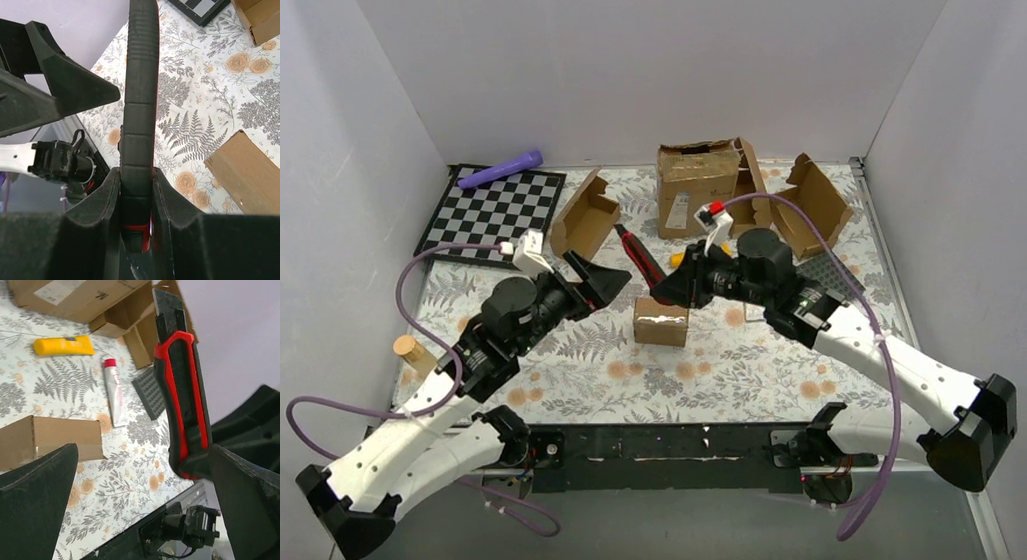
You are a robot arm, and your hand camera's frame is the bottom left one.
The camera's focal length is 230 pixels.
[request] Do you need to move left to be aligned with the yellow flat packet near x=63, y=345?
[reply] Yes
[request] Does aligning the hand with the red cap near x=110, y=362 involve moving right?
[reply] No
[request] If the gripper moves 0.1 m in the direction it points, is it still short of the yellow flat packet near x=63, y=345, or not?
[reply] Yes
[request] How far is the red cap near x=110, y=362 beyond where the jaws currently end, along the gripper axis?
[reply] 0.366 m
